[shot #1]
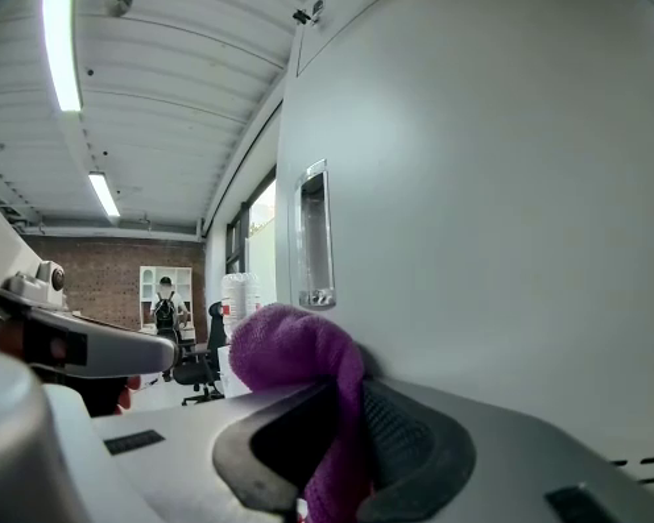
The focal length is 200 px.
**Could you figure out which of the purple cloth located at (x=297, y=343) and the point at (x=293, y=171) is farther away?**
the point at (x=293, y=171)

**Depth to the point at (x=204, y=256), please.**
approximately 392.0cm

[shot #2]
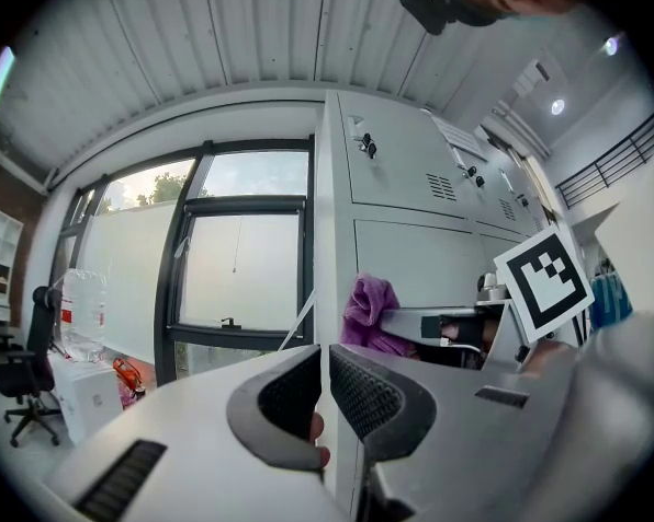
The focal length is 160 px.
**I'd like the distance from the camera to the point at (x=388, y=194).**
approximately 27.0cm

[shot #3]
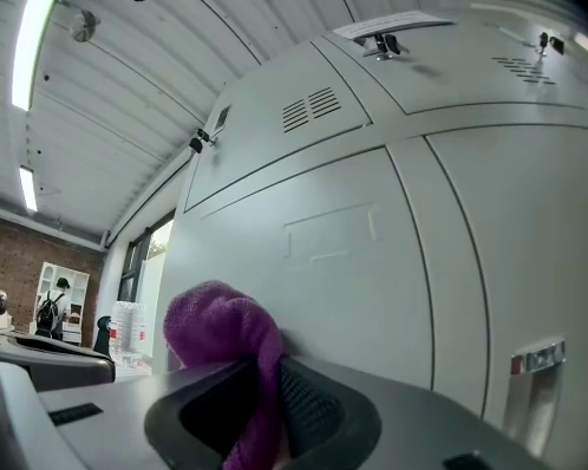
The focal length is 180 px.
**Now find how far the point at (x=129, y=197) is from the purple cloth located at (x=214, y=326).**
approximately 309.4cm

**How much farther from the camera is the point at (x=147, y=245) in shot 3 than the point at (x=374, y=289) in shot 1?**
208.0cm

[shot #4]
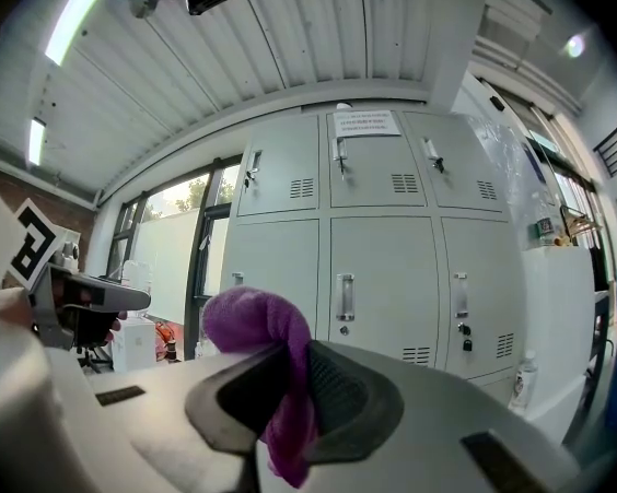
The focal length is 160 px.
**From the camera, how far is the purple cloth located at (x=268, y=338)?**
approximately 9.8cm

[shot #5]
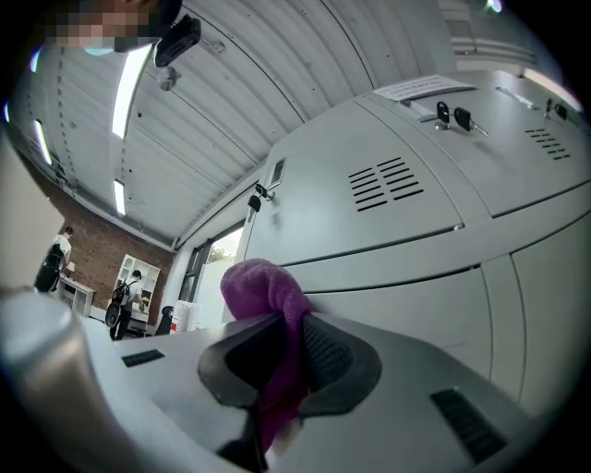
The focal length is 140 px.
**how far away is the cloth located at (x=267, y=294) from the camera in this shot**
approximately 10.3cm

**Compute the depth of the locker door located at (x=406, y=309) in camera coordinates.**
approximately 7.3cm

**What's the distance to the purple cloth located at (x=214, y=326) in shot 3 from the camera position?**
approximately 9.0cm

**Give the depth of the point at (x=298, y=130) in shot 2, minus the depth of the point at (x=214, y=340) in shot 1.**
-83.5cm

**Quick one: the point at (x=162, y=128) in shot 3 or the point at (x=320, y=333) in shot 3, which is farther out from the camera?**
the point at (x=162, y=128) in shot 3

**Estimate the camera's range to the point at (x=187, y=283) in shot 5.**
approximately 257.1cm

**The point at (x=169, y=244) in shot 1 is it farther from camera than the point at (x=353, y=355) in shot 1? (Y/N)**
Y

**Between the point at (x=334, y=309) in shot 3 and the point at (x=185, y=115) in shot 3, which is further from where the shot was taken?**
the point at (x=185, y=115) in shot 3

